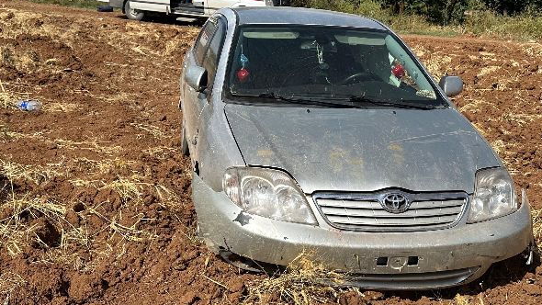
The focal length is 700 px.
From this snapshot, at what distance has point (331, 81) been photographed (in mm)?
5029

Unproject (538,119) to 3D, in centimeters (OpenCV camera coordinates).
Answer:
(336, -41, 870)

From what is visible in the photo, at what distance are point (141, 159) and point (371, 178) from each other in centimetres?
293

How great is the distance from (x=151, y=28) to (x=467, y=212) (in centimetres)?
1428

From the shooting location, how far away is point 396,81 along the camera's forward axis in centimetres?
515

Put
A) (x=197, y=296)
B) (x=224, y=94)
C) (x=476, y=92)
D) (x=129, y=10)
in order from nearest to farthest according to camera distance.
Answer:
(x=197, y=296)
(x=224, y=94)
(x=476, y=92)
(x=129, y=10)

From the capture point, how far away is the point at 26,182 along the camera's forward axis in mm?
5261

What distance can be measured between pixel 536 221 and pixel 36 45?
30.8 ft

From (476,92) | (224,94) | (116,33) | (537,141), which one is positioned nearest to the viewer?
(224,94)

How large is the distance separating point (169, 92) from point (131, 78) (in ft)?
3.56

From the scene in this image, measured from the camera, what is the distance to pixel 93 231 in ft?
15.0

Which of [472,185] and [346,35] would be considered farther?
[346,35]

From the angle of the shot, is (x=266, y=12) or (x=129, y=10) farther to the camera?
(x=129, y=10)

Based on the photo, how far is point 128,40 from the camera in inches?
577

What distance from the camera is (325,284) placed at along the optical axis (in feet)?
12.3

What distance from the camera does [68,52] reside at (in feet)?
38.7

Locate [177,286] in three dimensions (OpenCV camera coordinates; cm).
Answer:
(-52, 75, 394)

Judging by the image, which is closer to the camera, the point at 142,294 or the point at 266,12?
the point at 142,294

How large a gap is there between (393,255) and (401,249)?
5cm

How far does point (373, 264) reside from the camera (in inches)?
142

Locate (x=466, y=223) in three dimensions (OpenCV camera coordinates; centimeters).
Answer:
(106, 39, 378)

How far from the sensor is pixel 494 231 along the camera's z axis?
382cm

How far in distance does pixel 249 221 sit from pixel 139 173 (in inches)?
90.0
